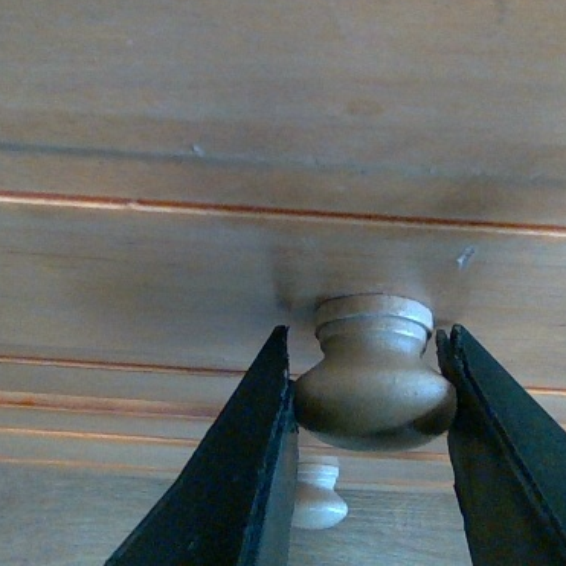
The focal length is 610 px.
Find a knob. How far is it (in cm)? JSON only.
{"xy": [373, 397], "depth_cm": 8.0}
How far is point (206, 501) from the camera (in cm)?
6.3
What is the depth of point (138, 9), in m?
0.046
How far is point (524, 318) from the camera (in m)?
0.091
